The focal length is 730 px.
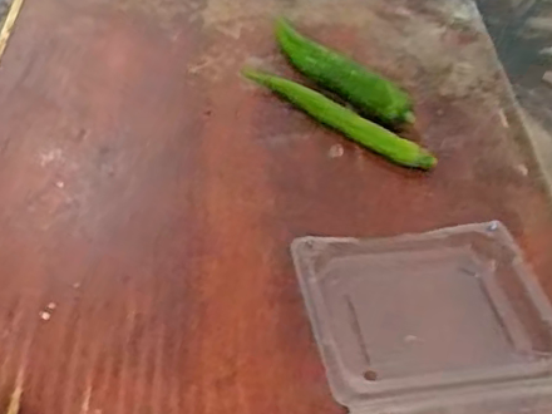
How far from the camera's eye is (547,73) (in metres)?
0.62

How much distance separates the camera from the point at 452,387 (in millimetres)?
366

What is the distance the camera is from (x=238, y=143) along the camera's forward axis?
0.52 metres

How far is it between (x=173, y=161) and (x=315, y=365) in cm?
18.3

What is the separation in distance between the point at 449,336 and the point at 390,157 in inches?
6.16

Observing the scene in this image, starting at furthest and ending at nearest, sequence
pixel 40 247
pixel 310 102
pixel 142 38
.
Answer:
pixel 142 38 > pixel 310 102 > pixel 40 247

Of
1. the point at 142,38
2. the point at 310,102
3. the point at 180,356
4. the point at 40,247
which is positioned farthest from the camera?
the point at 142,38

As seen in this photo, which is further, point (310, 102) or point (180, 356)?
point (310, 102)

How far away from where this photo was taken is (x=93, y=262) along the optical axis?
430mm

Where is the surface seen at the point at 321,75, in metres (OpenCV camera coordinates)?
(0.035, -0.101, 0.562)

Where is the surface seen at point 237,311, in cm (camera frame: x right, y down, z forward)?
(-2.2, 6.0, 41.6)

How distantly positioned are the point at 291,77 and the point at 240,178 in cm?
11.7

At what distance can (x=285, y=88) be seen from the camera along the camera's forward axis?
556mm

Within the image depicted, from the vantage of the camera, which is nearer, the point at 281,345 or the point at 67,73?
the point at 281,345

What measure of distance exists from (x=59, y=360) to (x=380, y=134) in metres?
0.27

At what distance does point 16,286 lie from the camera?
0.41 metres

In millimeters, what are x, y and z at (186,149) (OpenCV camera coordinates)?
(-62, -40, 510)

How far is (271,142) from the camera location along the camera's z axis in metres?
0.53

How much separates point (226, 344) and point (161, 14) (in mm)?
342

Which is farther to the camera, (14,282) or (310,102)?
(310,102)

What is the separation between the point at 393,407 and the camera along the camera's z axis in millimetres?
352

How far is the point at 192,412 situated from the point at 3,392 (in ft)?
0.31

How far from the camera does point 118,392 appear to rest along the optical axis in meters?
0.37
